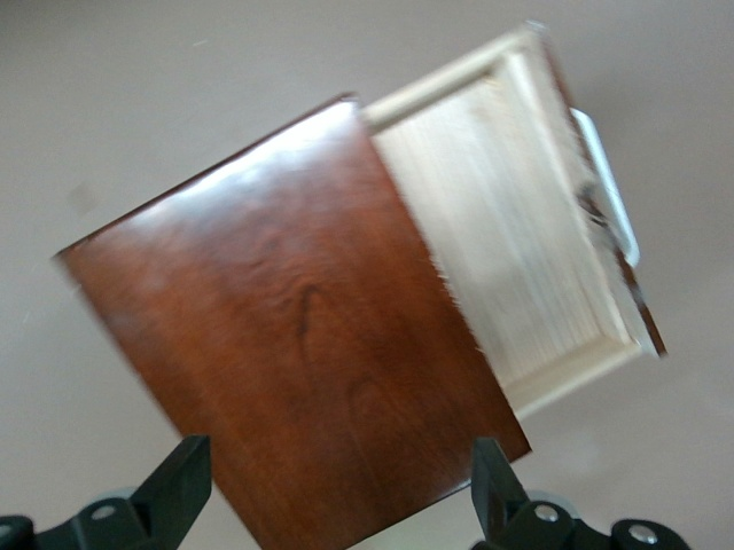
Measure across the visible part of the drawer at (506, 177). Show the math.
True span: about 32.9 cm
Edges: (449, 63), (603, 373)
Apparent span = sqrt((603 - 449)^2 + (373 - 63)^2) = 346 px
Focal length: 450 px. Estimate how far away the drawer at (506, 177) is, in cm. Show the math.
Distance from the camera = focal length * true span / apparent span = 450 * 32.9 / 346 = 42.8 cm
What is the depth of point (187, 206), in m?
0.33
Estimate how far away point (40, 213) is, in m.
0.52
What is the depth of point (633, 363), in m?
0.62
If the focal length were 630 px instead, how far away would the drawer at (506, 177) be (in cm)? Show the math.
Distance from the camera = focal length * true span / apparent span = 630 * 32.9 / 346 = 59.9 cm
